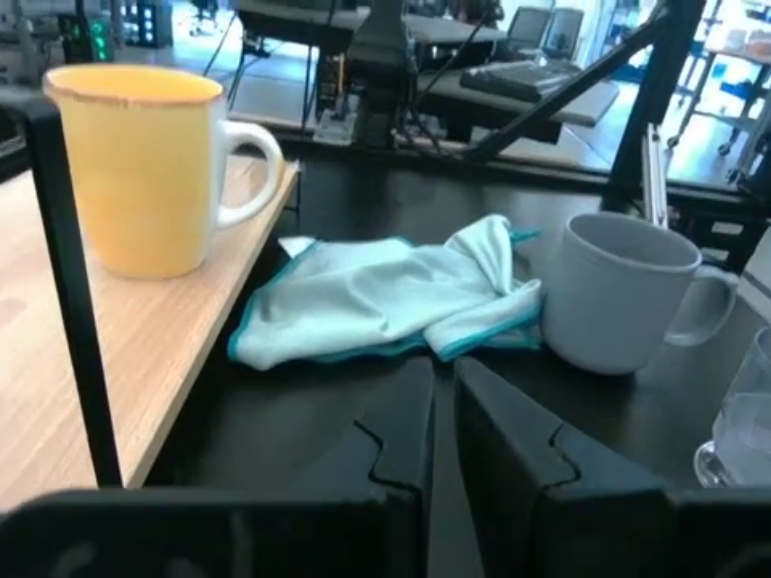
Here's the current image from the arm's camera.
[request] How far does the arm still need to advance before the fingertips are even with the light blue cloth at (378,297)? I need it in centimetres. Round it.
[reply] 24 cm in the pointing direction.
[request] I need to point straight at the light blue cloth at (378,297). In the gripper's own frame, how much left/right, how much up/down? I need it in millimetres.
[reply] Move the gripper 24 mm left and 69 mm down.
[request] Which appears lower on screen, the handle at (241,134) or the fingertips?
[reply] In the photo, the fingertips appear lower than the handle at (241,134).
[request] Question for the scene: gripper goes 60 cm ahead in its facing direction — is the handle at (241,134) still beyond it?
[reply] No
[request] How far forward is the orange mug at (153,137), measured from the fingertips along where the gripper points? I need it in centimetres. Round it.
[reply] 17 cm from the fingertips.
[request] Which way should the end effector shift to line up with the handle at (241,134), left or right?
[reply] From what I can see, left.
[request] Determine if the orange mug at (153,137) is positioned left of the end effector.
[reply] Yes
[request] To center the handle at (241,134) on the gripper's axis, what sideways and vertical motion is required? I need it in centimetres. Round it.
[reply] The alignment correction needed for the handle at (241,134) in the end effector's frame is 10 cm left and 4 cm up.
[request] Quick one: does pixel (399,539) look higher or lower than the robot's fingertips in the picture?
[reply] Pixel (399,539) is lower in the picture.
